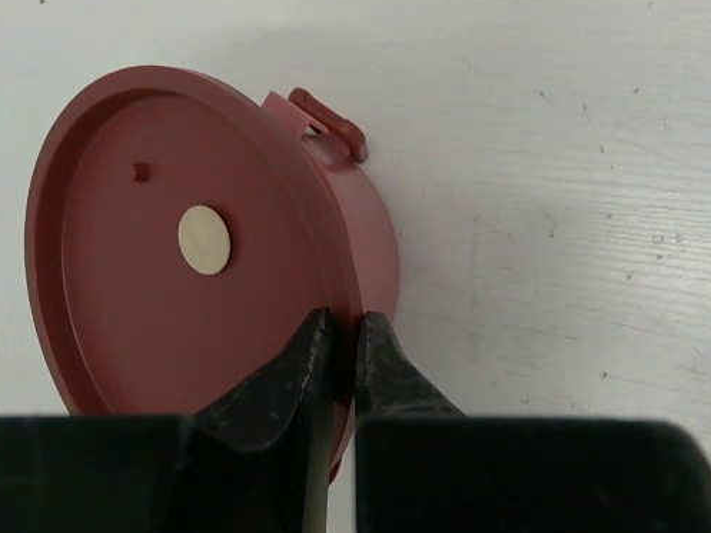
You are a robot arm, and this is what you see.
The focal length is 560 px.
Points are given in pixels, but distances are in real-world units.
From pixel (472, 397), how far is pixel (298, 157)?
approximately 155 millimetres

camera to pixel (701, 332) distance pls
approximately 219 millimetres

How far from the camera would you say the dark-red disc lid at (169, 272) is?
approximately 201 millimetres

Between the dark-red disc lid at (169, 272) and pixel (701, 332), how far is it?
approximately 207 millimetres

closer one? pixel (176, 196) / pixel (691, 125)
pixel (176, 196)

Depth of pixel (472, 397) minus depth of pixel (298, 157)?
approximately 110 millimetres

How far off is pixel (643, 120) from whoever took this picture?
approximately 224 millimetres

